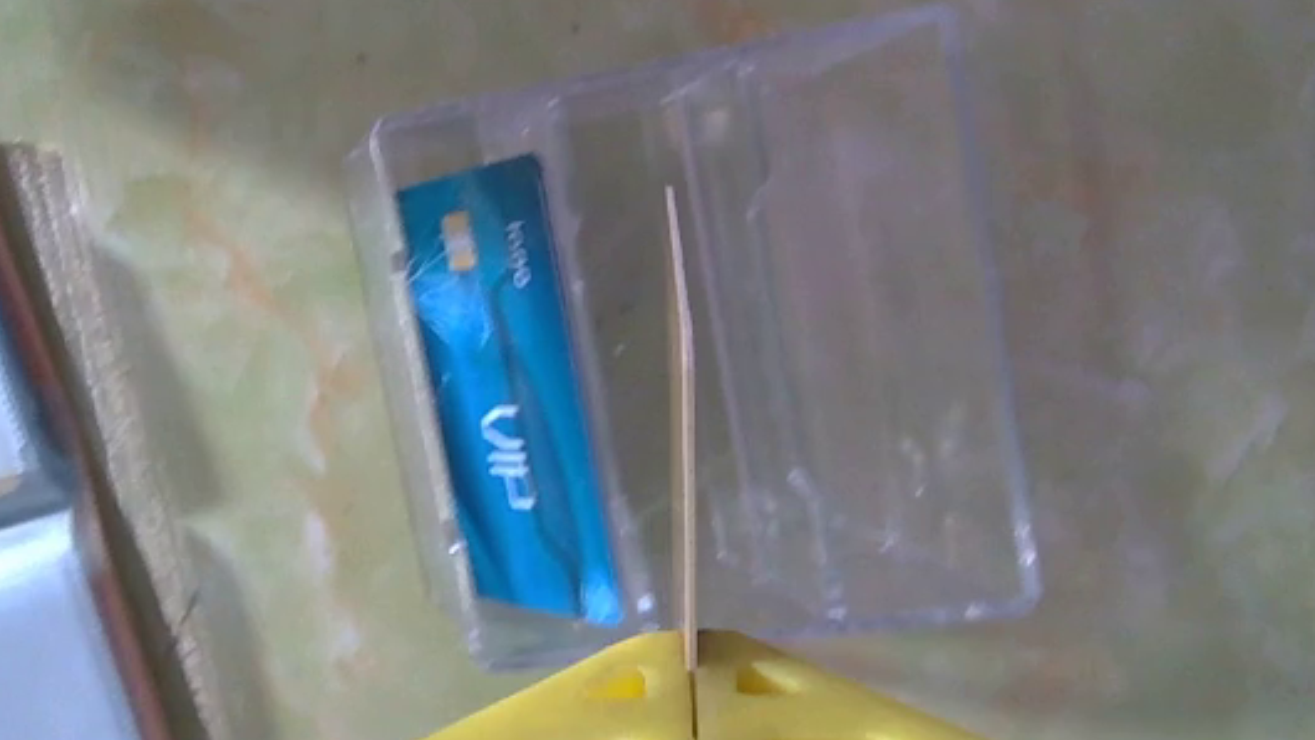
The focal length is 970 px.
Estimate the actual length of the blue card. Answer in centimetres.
8.7
